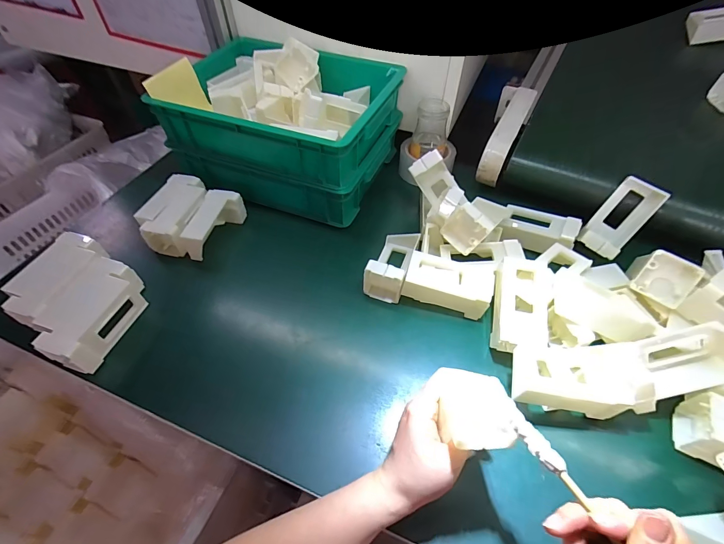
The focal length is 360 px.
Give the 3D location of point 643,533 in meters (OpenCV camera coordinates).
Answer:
(0.169, 0.157, 0.214)

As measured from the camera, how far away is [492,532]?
331 mm

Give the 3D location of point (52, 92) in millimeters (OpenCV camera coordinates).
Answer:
(-880, -510, 1017)

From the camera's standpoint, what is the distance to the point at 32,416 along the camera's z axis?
0.644 metres

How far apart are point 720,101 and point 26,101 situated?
1.526 metres

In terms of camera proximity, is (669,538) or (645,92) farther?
(645,92)

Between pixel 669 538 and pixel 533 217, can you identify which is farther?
pixel 533 217

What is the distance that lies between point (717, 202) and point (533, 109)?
0.289 metres

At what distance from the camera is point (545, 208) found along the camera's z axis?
59.5 cm

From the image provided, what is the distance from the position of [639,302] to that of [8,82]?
1430 millimetres

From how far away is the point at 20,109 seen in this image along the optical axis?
0.945 meters

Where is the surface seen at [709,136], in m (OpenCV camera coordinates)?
(0.532, -0.207, 0.546)

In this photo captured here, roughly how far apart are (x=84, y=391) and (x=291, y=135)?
52.6 centimetres

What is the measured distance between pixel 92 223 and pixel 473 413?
629mm

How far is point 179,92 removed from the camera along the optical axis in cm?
53.9

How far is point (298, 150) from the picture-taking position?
0.490m

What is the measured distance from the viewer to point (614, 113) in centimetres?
59.2

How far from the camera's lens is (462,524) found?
335 millimetres

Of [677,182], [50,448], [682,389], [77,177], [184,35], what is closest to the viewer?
[682,389]

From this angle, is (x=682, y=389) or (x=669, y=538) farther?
(x=682, y=389)

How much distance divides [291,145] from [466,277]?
0.963 ft

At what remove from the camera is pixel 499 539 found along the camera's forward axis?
0.327 meters

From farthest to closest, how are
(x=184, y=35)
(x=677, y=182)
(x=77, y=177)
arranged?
(x=77, y=177) → (x=184, y=35) → (x=677, y=182)
